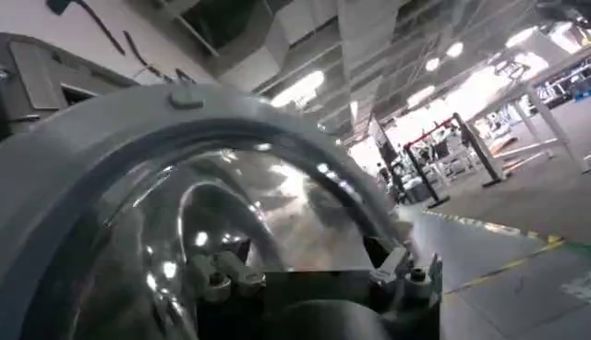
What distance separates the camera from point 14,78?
380 millimetres

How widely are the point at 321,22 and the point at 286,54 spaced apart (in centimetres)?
99.6

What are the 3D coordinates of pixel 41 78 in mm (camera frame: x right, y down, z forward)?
(-343, -129, 407)

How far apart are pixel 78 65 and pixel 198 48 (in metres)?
5.076

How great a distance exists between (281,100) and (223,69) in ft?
7.641

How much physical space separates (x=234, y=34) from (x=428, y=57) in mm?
6390

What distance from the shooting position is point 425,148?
21.289 feet

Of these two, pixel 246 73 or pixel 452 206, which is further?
pixel 246 73

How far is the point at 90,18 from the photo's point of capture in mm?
2213

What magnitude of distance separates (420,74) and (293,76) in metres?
4.313

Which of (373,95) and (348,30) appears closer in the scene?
(348,30)

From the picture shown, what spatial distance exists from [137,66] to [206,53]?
3021mm

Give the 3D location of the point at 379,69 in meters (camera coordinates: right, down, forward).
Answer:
(2.466, -3.108, 9.077)

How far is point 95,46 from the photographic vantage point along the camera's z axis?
2.055 metres

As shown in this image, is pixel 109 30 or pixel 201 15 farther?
pixel 201 15

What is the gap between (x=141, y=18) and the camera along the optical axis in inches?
129.45

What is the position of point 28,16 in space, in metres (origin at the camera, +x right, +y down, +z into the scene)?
(-1.429, -0.840, 1.621)

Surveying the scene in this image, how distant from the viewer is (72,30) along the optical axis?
191.7 cm

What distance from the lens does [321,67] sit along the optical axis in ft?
24.222

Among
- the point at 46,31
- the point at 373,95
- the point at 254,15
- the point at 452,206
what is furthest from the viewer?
the point at 373,95

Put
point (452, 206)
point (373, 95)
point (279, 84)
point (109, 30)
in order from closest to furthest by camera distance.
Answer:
point (109, 30), point (452, 206), point (279, 84), point (373, 95)

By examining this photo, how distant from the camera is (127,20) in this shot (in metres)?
2.851

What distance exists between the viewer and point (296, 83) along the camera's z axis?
23.521 ft
